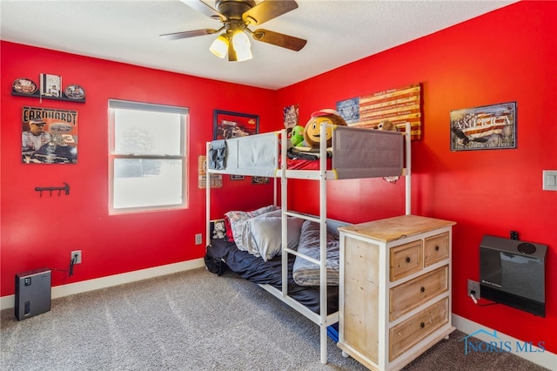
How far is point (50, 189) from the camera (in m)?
2.705
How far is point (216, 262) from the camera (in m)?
3.367
